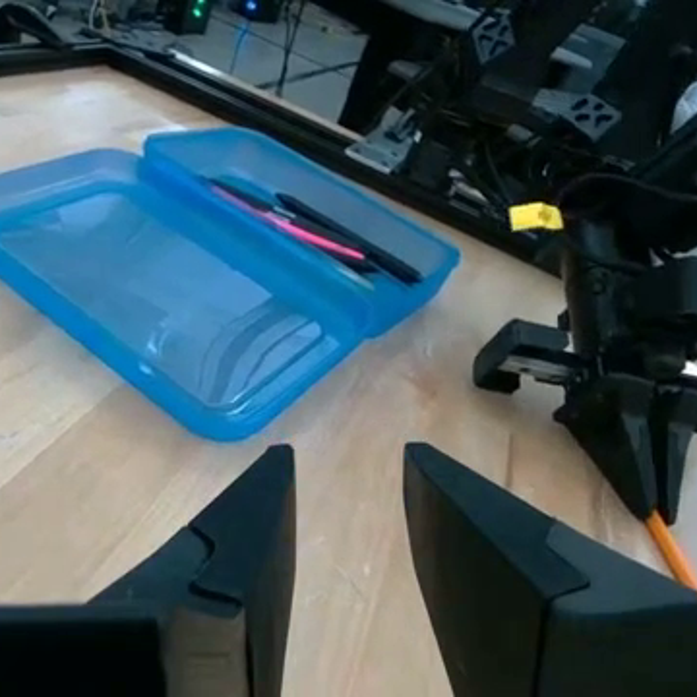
How big is the sideways gap from the hand to the open box seen at <184, 272>, and which way? No need to be exact. Tell me briefly.
=> Maybe 3 in to the left.
How far away along the pointing direction is the open box seen at <184, 272> from the gripper fingertips? No need to be exact. Tell me briefly.
=> Approx. 11 in.
